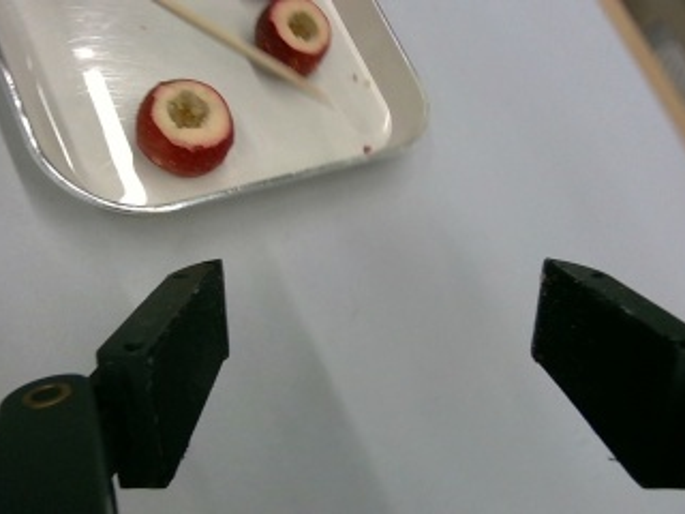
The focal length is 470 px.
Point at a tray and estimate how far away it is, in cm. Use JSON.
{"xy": [80, 52], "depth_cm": 15.8}
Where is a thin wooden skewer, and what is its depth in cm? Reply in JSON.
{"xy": [234, 43], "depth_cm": 18.5}
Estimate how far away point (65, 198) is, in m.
0.142
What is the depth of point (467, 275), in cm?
20.4
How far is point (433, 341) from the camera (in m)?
0.184
